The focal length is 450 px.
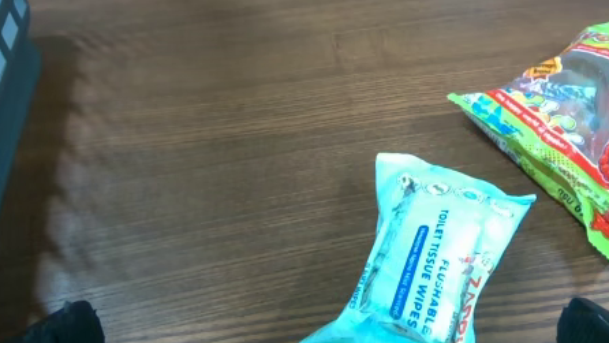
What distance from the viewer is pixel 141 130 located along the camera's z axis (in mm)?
304

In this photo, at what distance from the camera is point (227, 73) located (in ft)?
1.102

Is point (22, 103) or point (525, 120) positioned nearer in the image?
point (525, 120)

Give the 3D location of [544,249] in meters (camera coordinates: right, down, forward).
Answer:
(0.129, 0.042, 0.229)

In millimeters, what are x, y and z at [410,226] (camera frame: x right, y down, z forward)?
(48, 25, 198)

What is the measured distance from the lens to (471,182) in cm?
21.6

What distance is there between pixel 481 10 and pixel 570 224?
8.50 inches

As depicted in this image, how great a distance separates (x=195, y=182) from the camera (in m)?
0.273

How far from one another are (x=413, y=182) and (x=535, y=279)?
81mm

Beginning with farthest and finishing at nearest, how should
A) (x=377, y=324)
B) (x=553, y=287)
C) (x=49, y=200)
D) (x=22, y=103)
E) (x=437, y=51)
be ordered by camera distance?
(x=437, y=51) → (x=22, y=103) → (x=49, y=200) → (x=553, y=287) → (x=377, y=324)

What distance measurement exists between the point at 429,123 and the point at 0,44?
0.882 feet

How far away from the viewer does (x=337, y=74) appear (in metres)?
0.327

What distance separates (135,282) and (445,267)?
0.514 ft

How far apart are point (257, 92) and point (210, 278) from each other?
142 mm

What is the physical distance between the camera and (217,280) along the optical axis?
0.233 m

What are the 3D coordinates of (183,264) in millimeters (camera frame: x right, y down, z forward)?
(-63, 49, 240)

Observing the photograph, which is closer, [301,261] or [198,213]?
[301,261]

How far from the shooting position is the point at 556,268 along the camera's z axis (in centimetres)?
22.2

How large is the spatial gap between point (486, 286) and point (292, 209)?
11.2cm

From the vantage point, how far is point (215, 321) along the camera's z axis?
21.9 cm

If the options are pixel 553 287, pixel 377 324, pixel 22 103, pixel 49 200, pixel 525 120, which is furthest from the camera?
pixel 22 103

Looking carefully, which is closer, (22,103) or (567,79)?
(567,79)

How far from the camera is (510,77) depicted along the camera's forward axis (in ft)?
1.032
